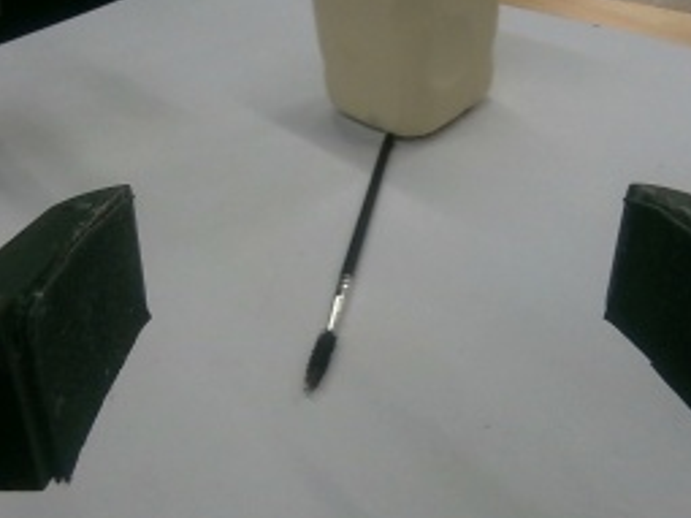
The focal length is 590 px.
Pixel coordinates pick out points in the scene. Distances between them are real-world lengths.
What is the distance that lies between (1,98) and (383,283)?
1.129 ft

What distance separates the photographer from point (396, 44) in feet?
0.935

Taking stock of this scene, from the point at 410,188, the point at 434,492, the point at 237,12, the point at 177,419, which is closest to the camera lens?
the point at 434,492

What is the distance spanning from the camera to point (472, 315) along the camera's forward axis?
237 millimetres

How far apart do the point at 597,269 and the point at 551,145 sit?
0.095 metres

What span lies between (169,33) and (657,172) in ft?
1.269

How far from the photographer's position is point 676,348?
0.087 m

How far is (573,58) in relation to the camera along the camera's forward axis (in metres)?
0.384

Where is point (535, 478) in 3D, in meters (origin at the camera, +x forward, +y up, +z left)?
(0.188, -0.068, -0.059)

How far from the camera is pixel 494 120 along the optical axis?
0.340m

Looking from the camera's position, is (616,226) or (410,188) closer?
(616,226)

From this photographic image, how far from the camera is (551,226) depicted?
27.1cm

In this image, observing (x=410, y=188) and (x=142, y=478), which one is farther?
(x=410, y=188)

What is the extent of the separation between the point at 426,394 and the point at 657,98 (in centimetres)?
24.2

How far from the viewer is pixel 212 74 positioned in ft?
1.378

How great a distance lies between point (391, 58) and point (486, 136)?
0.242 ft

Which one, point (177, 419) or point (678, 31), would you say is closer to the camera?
point (177, 419)

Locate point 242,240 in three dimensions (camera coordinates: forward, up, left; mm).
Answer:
(286, 9, 50)

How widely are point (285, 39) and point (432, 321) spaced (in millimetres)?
302

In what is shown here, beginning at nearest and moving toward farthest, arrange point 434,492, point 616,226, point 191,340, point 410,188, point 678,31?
point 434,492
point 191,340
point 616,226
point 410,188
point 678,31

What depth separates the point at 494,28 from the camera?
31.4 centimetres

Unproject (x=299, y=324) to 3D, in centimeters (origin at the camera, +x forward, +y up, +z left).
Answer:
(24.4, -2.6, 1.9)

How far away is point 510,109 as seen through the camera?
346 millimetres
